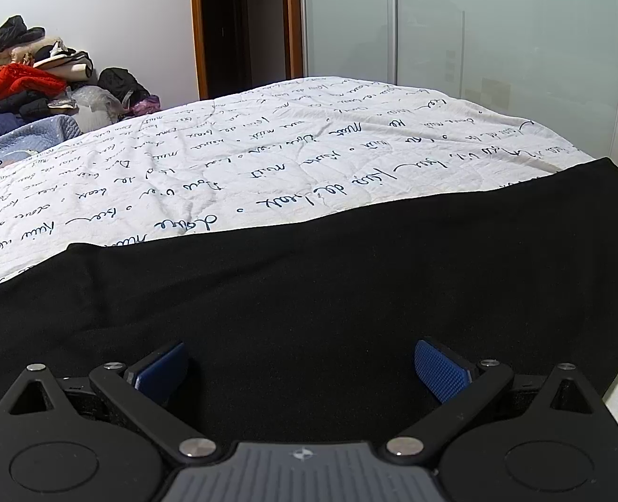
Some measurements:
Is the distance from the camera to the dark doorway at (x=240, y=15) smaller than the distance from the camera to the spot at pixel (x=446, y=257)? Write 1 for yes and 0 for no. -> 0
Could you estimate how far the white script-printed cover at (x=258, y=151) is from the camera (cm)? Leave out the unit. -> 35.9
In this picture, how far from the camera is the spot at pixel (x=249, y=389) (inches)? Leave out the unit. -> 5.1
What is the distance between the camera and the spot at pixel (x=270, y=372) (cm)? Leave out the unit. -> 13.6
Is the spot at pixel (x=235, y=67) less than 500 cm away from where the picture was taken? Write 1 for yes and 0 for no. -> 1
